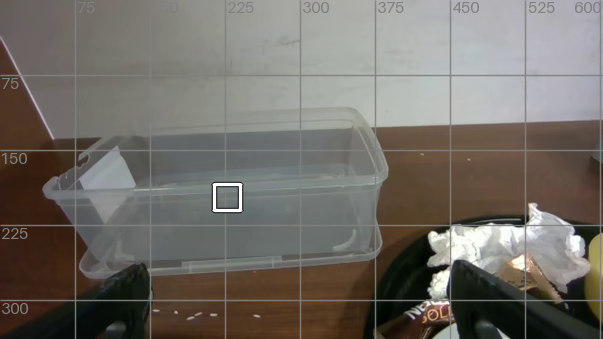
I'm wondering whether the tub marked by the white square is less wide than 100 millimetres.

nope

